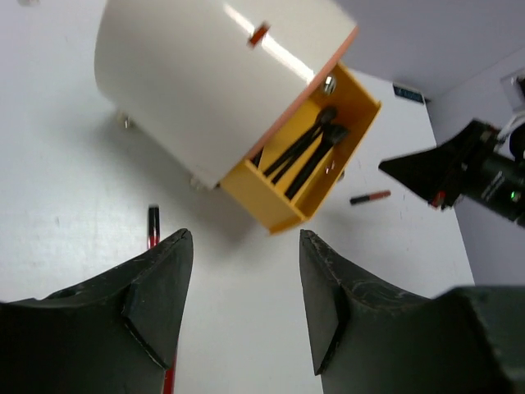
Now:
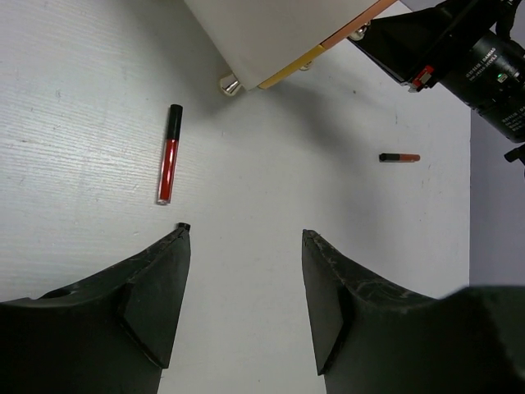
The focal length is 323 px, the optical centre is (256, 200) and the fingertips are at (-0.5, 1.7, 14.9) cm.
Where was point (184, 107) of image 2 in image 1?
[161, 206]
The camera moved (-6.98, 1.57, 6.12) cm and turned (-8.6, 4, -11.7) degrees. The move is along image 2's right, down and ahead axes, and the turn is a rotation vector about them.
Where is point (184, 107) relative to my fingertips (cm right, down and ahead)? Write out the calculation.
Match in image 1: (161, 206)
Lens distortion: small
Without the rotation = (161, 206) rotated by (8.6, -4, 11.7) degrees = (140, 135)
Parallax in x = 140 - 184 = -44 px
Pixels from centre = 140 - 256 = -116 px
Depth = (focal length * move right - pixels from centre * move ahead) / parallax = (323 * (-6.98) - (-116) * 6.12) / (-44) = (-2254.54 - (-709.92)) / (-44) = -1544.62 / (-44) = 35.1 cm
Right of the camera = (x - centre x) * depth / focal length = (184 - 256) * 35.1 / 323 = -7.8 cm
Down from the camera = (y - centre y) * depth / focal length = (107 - 200) * 35.1 / 323 = -10.1 cm
From the fingertips = (right, down, depth) - fingertips = (-7.8, -10.1, 35.1) - (-0.5, 1.7, 14.9) = (-7.3, -11.8, 20.2) cm
Is that point where the fingertips would close? no
